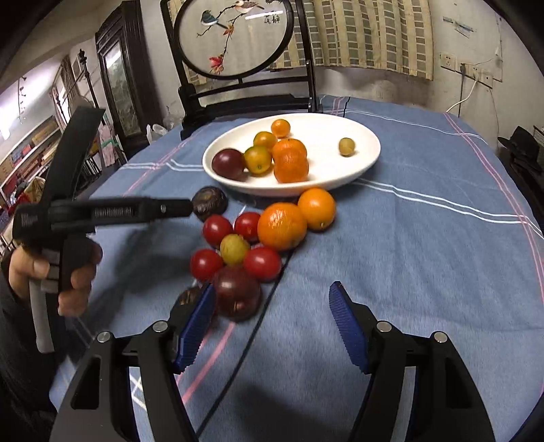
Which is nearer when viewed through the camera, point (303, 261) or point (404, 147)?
point (303, 261)

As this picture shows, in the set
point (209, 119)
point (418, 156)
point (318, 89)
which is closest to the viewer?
point (418, 156)

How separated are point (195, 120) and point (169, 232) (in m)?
0.437

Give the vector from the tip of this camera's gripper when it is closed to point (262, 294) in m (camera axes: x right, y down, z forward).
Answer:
(-0.010, 0.014, 0.034)

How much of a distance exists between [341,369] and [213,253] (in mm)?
135

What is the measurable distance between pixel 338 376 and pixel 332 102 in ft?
1.991

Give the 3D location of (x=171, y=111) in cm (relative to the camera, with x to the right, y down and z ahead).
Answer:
(-81.5, -96.1, 133.3)

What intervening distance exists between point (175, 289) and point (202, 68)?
517mm

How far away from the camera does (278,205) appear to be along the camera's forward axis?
0.173m

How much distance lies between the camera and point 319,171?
0.262m

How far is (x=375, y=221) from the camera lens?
195 millimetres

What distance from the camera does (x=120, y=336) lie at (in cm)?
14.3

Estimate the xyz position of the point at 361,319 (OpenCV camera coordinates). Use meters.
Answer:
(0.039, 0.039, 0.081)

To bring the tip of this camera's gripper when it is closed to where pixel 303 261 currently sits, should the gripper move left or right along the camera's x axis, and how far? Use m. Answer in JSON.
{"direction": "right", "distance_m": 0.024}

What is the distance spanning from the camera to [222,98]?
3.677 feet

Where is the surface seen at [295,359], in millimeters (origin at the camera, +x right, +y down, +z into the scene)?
(15, 87, 123)

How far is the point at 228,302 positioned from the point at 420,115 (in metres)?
0.637

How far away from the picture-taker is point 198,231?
0.226 m

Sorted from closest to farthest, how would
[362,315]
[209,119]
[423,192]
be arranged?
[362,315], [423,192], [209,119]

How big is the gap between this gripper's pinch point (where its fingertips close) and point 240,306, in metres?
0.027

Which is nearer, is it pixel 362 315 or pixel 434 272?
pixel 362 315

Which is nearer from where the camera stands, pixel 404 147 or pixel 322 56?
pixel 404 147

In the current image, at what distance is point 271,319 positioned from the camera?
146mm

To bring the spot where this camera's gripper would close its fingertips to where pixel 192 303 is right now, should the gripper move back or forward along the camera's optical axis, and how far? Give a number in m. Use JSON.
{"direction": "back", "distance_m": 0.040}

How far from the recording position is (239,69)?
38.1cm

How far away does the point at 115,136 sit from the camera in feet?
4.405

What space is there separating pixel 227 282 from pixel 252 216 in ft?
0.243
